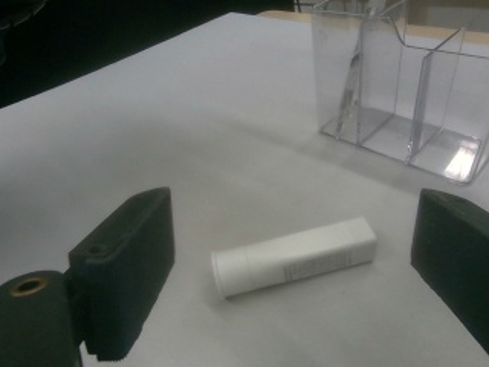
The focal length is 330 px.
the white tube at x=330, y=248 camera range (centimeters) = 17.6
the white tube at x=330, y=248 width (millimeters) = 23
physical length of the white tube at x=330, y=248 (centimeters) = 8.7
